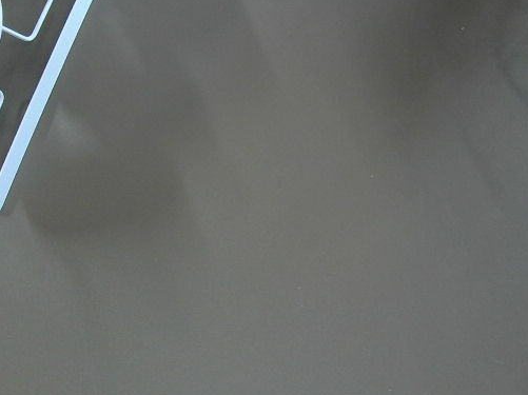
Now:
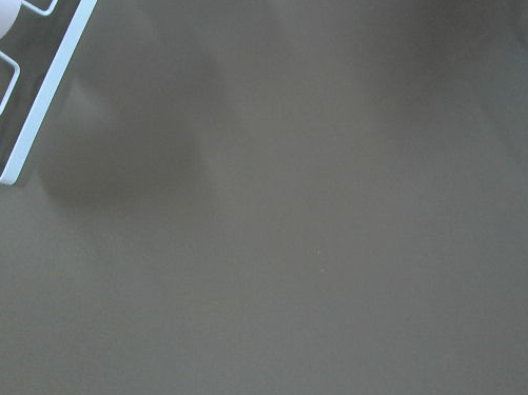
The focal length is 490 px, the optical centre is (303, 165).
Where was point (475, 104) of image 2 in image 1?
[457, 137]
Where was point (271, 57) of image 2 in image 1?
[253, 83]
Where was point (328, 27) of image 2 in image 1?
[311, 55]
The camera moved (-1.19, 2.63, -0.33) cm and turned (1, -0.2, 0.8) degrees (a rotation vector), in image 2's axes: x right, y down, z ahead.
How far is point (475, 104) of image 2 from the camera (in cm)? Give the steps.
Match in image 1: (457, 137)
Lens distortion: small
With the camera's turn undone = (457, 137) rotated by (-1, 0.2, -0.8) degrees = (458, 143)
Parallax in y = 143 − 104 = 39 px
Pixels from centre = 143 − 165 = -22 px
Depth = (focal length × move down − pixels from centre × move ahead) ÷ parallax = (490 × 2.63 − (-22) × (-0.33)) ÷ 39 = (1288.7 − 7.26) ÷ 39 = 1281.44 ÷ 39 = 32.9 cm
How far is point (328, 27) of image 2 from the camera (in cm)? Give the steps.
Match in image 1: (311, 55)
Lens distortion: small
With the camera's turn undone = (311, 55) rotated by (-1, 0.2, -0.8) degrees = (311, 64)
Parallax in y = 64 − 27 = 37 px
Pixels from centre = 64 − 165 = -101 px
Depth = (focal length × move down − pixels from centre × move ahead) ÷ parallax = (490 × 2.63 − (-101) × (-0.33)) ÷ 37 = (1288.7 − 33.33) ÷ 37 = 1255.37 ÷ 37 = 33.9 cm
